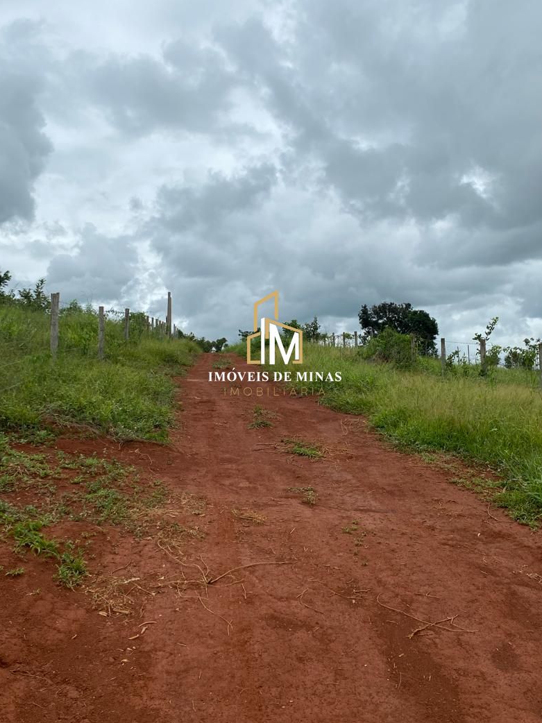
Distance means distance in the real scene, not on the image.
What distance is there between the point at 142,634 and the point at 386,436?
18.1ft

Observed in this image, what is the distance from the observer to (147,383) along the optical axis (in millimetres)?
10311

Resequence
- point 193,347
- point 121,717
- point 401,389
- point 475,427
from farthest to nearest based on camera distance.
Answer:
point 193,347 > point 401,389 > point 475,427 > point 121,717

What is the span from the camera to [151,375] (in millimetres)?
12060

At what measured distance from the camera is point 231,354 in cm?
2464

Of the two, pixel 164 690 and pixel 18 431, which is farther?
pixel 18 431

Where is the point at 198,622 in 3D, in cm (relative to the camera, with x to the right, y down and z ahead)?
(-42, 151, 319)

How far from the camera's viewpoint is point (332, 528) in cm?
459

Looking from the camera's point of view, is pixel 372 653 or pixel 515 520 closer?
pixel 372 653

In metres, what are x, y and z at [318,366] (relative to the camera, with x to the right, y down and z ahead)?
(1.24, 0.12, 13.96)

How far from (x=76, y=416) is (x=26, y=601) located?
12.3 feet

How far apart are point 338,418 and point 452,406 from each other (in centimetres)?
230

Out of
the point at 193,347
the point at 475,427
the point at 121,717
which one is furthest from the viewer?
the point at 193,347

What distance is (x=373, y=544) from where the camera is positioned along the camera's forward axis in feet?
14.1

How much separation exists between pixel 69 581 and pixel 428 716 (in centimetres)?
219

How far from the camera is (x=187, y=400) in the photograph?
423 inches

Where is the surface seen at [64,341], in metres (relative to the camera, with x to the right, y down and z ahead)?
(-4.17, -0.41, 10.95)

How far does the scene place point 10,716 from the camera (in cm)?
244

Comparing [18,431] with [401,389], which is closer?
[18,431]

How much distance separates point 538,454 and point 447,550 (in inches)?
92.8

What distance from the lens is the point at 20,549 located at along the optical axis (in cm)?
366

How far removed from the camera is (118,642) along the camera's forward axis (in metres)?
2.98

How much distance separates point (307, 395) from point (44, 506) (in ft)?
26.2
